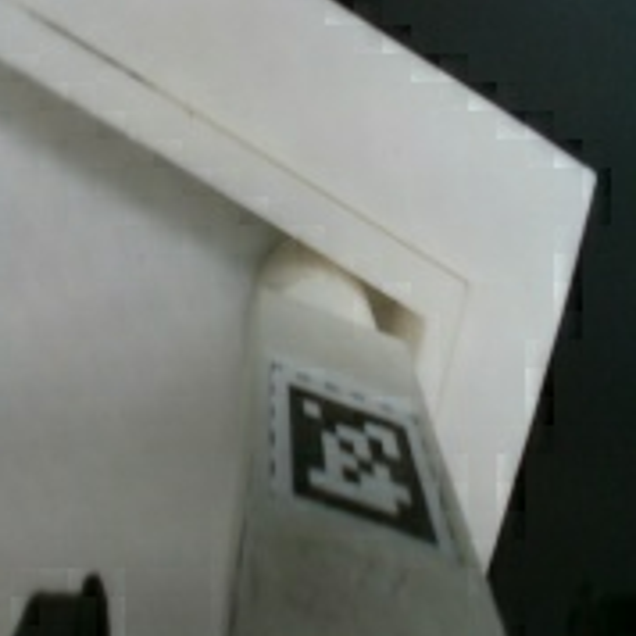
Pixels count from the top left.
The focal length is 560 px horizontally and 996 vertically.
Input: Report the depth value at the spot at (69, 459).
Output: 14.9cm
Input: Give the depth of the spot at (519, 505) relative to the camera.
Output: 16.0cm
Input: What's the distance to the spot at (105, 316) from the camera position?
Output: 14.3cm
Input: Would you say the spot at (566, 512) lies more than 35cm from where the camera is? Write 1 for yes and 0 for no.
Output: 0
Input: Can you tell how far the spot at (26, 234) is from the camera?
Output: 13.8cm
